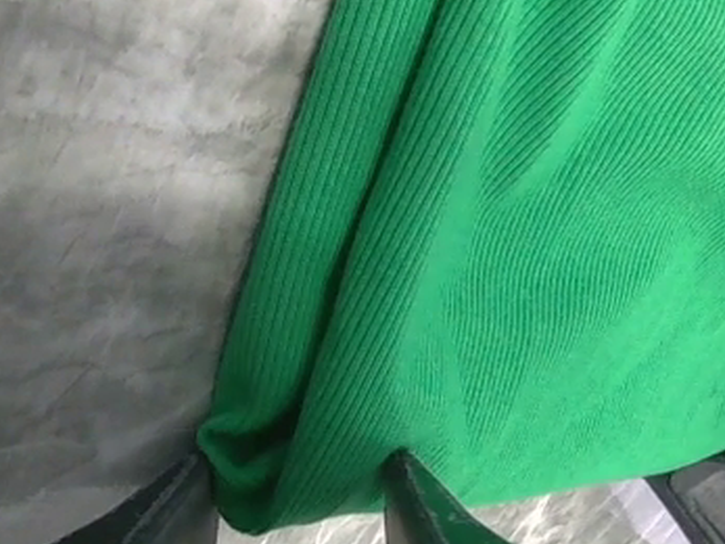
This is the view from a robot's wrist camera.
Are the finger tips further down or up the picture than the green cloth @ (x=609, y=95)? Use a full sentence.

The finger tips are further down in the picture.

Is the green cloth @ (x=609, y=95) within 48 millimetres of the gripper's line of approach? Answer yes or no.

No

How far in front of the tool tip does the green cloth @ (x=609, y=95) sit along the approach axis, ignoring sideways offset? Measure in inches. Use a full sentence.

The forward offset of the green cloth @ (x=609, y=95) from the gripper's fingertips along the gripper's axis is 2.1 inches.

